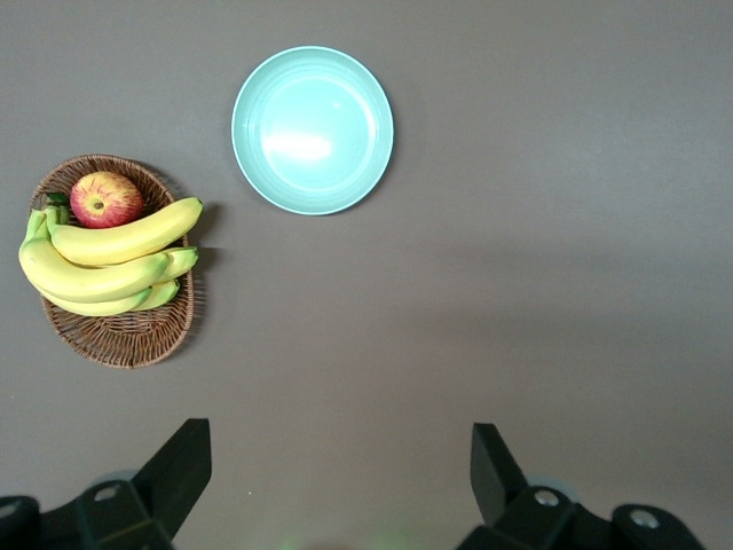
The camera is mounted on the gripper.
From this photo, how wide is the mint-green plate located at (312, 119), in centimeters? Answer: roughly 19.7 centimeters
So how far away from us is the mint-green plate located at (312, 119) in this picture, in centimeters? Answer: It's about 55.4 centimeters away.
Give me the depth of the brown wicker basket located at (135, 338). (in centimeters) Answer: Looks like 60.7 centimeters.
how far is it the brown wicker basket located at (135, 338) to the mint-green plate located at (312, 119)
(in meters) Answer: About 0.380 meters apart.
